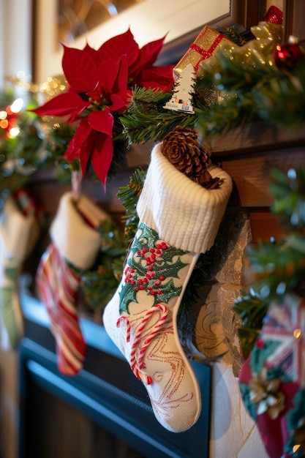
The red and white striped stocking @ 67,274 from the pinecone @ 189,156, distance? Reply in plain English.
About 0.572 metres, straight-line.
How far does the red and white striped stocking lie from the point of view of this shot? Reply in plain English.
Roughly 1.482 metres from the viewpoint.
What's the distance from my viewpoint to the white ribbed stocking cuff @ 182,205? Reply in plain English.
Close to 0.988 metres.
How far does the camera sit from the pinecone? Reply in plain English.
The depth is 1.023 metres.
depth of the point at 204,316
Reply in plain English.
1.156 metres, roughly.
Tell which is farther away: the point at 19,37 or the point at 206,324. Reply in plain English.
the point at 19,37
